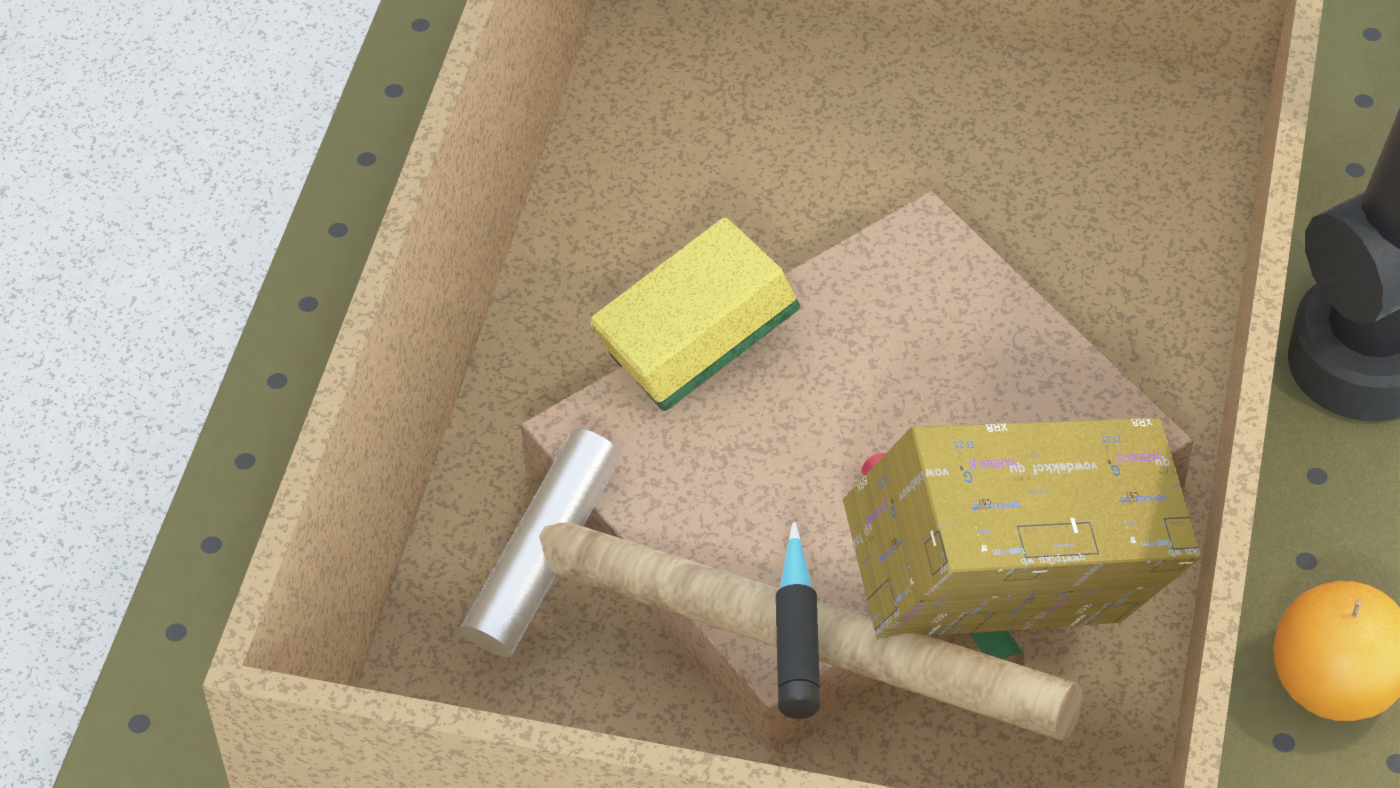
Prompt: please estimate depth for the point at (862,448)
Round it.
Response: 5 feet

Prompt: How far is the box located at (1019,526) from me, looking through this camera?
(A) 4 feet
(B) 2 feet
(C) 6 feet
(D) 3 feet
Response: A

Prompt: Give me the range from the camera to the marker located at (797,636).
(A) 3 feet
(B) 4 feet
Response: B

